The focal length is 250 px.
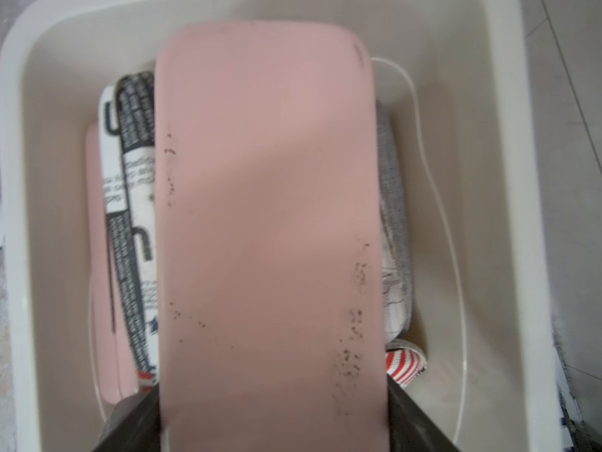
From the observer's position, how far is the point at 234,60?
0.09 meters

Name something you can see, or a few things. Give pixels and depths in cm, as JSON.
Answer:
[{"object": "pink case", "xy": [266, 218], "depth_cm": 8.3}, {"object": "cream storage box", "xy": [16, 273], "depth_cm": 10.1}]

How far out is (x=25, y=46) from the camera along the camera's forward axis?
10.7cm

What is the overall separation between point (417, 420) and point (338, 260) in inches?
1.80

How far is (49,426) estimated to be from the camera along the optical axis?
101mm

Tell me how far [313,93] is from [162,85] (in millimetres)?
50

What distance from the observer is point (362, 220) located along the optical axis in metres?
0.09

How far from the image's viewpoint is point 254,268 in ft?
0.27

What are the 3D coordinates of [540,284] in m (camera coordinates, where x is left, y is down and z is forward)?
(-0.094, 0.022, 0.112)

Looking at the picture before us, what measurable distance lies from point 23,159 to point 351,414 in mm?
169

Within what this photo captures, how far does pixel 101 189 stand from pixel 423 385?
0.22 m

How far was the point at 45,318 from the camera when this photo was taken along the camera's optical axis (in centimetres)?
10.5

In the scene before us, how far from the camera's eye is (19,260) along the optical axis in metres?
0.10

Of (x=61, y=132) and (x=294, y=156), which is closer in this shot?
(x=294, y=156)

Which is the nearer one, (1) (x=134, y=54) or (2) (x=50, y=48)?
(2) (x=50, y=48)

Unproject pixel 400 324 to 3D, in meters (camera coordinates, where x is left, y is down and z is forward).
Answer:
(-0.054, 0.052, 0.145)

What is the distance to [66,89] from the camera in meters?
0.12

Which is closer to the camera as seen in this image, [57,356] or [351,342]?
[351,342]
